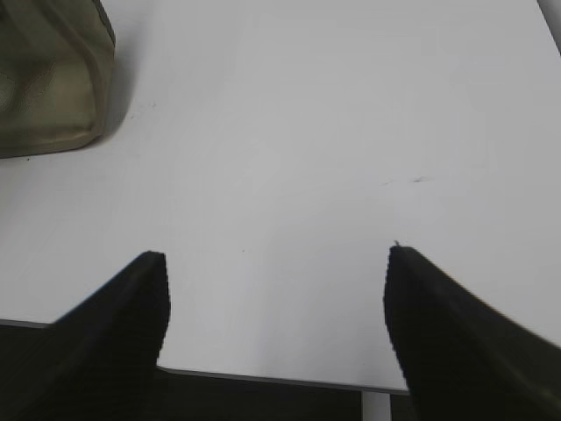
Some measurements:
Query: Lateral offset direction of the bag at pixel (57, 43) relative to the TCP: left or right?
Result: Left
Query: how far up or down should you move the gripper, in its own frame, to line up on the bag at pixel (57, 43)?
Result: Up 4.1 centimetres
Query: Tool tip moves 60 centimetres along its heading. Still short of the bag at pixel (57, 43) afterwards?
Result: No
